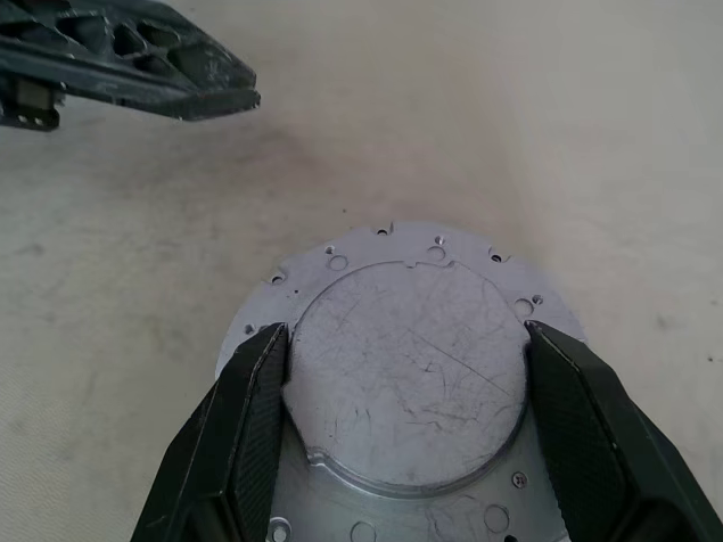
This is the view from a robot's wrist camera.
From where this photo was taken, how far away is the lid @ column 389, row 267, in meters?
Close to 0.112 m.
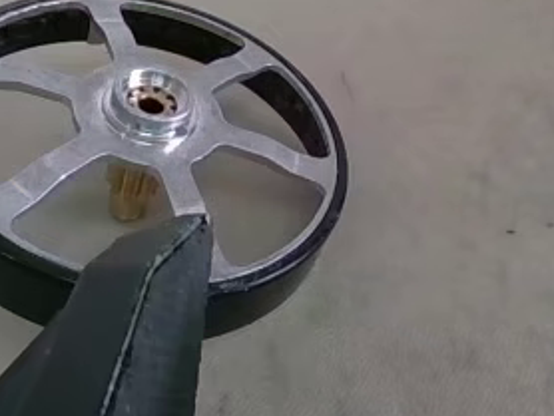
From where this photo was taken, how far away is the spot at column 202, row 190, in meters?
Close to 0.170 m.
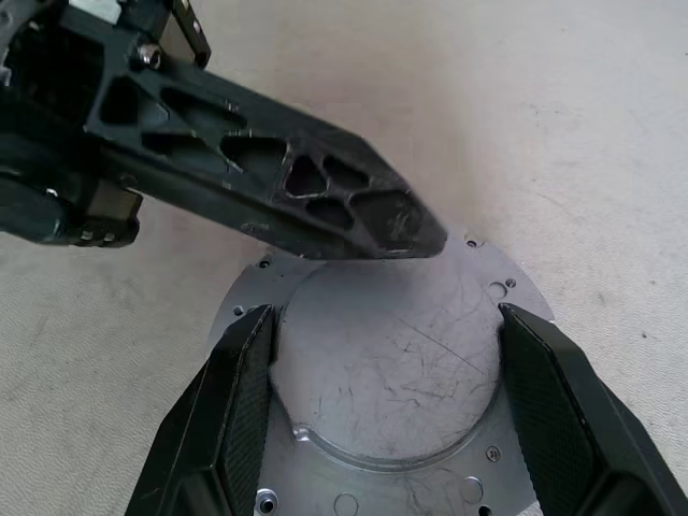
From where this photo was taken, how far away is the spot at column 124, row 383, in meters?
Close to 0.128 m.
